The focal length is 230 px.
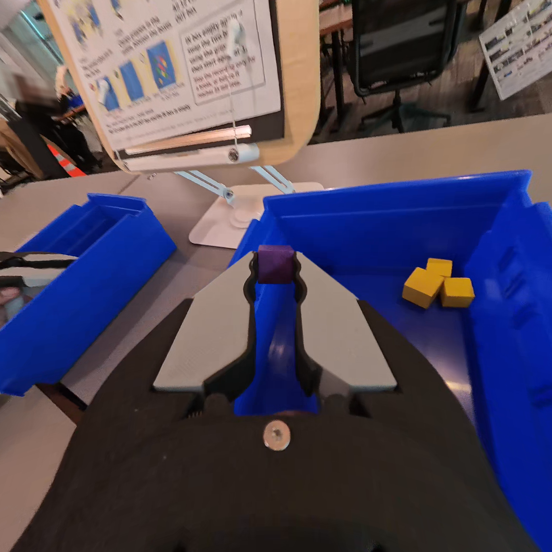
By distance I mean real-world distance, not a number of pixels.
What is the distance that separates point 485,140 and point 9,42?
8018 mm

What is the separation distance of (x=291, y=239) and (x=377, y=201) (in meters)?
0.102

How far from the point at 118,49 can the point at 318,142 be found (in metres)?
2.173

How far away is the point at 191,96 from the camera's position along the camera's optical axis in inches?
9.04

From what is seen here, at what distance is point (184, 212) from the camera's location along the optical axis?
509 millimetres

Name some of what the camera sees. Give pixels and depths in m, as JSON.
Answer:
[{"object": "purple cube", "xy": [275, 264], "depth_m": 0.132}, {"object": "instruction stand", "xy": [227, 226], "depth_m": 0.415}]

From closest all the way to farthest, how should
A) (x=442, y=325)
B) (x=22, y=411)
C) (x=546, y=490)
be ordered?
(x=546, y=490) < (x=442, y=325) < (x=22, y=411)

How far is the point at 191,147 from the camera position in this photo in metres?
0.260

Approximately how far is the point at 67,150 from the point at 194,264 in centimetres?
481.0

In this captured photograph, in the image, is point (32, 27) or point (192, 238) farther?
point (32, 27)

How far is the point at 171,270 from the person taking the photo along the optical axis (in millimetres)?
397

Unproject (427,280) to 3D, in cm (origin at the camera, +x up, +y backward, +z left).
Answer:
(-0.4, -21.6, -14.1)

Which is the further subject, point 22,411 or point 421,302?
point 22,411

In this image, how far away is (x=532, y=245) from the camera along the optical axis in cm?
14.4

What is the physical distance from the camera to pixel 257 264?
12.8 cm

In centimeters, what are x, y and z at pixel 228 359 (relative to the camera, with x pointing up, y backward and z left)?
(-2.5, -7.0, 1.4)

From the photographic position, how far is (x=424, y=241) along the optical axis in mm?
227

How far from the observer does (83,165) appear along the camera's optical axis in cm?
386.2
